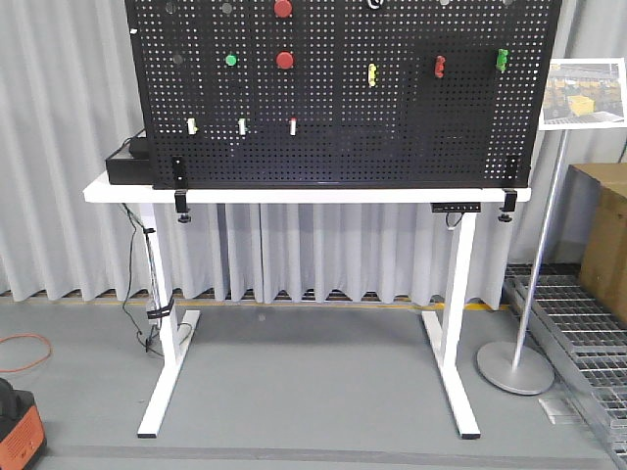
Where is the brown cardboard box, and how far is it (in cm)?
(597, 212), 184.6 cm
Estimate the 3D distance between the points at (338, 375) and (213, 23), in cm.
130.5
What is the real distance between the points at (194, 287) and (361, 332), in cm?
77.9
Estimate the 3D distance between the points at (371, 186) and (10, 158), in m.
1.609
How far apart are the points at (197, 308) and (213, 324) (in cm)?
12.4
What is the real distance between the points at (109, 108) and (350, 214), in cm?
108.4
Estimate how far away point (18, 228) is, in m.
2.127
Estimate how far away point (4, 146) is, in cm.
200.6
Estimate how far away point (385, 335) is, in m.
2.069
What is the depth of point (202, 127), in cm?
121.6
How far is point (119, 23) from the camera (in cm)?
178.6
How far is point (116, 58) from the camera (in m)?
1.834
